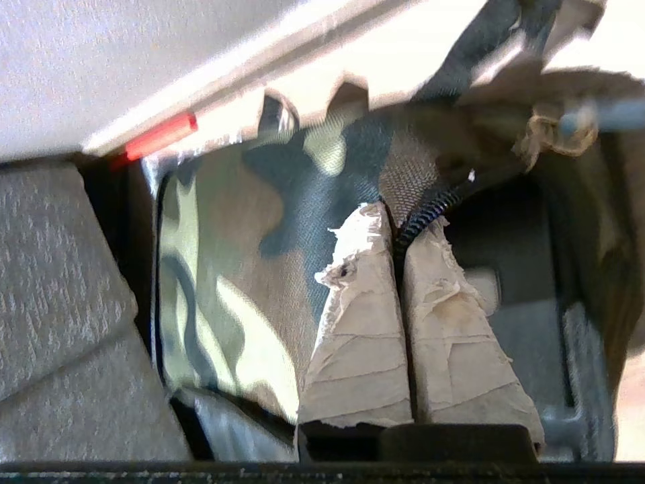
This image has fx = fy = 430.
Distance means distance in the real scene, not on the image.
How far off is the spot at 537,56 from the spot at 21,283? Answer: about 61.7 centimetres
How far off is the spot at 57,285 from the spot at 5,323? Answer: about 6.9 centimetres
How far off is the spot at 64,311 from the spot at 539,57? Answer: about 61.7 centimetres
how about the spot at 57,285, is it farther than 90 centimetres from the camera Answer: no
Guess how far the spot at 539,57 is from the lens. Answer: about 32.3 centimetres
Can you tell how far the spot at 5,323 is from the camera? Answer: about 54.2 centimetres
